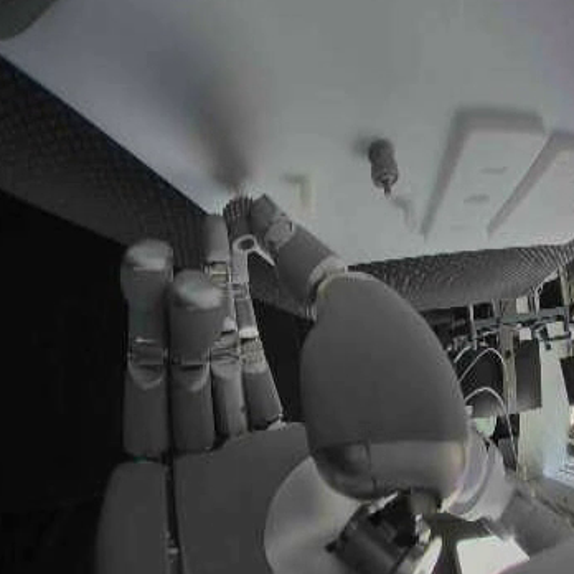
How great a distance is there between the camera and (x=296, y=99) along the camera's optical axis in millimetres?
81

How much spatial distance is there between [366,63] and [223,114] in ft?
0.20

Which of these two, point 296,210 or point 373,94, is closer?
point 373,94

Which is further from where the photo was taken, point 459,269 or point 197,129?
point 459,269

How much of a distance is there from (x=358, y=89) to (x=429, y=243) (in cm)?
16.5

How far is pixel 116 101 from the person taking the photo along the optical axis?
68 millimetres

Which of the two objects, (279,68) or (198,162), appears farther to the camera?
(198,162)

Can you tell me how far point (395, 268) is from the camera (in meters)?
0.27

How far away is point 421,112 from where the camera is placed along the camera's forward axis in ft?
0.26

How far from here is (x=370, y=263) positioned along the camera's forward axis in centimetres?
25.8

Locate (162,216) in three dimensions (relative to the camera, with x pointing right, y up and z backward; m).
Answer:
(-0.102, 0.047, -0.162)

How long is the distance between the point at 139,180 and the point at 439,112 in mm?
171

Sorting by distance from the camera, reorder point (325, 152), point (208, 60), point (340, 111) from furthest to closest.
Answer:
point (325, 152), point (340, 111), point (208, 60)

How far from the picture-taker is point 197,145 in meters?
0.10

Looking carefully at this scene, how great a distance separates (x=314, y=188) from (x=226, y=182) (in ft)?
0.18

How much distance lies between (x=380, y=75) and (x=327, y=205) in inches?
3.44

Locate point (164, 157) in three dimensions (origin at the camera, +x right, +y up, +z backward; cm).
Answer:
(-6.7, 5.8, -10.4)

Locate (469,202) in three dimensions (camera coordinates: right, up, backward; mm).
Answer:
(127, 49, -121)

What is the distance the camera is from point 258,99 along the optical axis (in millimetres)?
81

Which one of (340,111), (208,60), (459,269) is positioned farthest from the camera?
(459,269)

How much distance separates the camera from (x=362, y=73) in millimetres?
68

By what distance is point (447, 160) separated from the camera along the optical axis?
0.315 feet

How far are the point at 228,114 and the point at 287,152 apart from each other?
35mm
